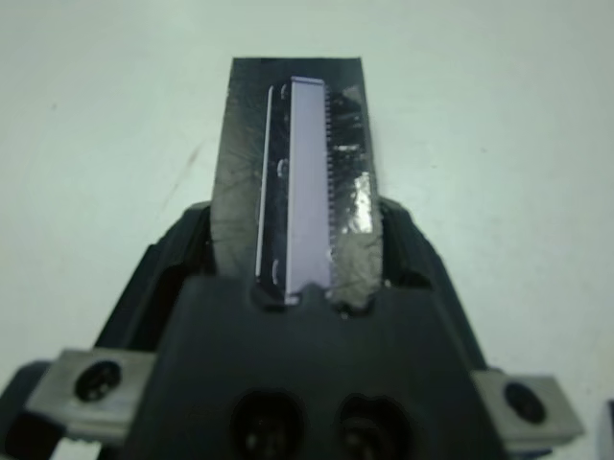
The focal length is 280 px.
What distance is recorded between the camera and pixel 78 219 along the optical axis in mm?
133

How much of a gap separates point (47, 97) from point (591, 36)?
0.319 metres

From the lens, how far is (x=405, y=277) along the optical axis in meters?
0.077

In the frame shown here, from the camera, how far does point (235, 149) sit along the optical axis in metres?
0.105

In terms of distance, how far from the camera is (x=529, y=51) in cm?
14.9

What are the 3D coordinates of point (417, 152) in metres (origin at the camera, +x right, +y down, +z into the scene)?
(0.059, -0.036, 0.131)

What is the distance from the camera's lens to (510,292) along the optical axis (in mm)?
105

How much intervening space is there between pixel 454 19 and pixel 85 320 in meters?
0.244

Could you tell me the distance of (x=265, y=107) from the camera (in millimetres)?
110

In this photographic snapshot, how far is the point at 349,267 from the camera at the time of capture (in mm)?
85

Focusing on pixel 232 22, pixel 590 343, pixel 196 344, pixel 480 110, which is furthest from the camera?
pixel 232 22

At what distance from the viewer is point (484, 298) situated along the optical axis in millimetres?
105

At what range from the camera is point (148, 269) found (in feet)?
0.262

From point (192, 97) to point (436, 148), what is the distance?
0.130 metres

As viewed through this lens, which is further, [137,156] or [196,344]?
[137,156]

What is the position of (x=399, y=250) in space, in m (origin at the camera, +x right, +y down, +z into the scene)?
(0.032, 0.006, 0.083)

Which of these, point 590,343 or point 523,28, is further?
point 523,28

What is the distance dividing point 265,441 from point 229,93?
115 mm

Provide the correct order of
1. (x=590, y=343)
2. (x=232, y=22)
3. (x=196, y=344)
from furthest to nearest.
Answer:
(x=232, y=22)
(x=590, y=343)
(x=196, y=344)

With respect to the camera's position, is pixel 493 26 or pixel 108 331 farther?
pixel 493 26

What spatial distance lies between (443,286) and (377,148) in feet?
0.266

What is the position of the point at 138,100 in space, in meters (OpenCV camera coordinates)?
(-0.085, -0.074, 0.159)

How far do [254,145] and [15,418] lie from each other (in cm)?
9.4
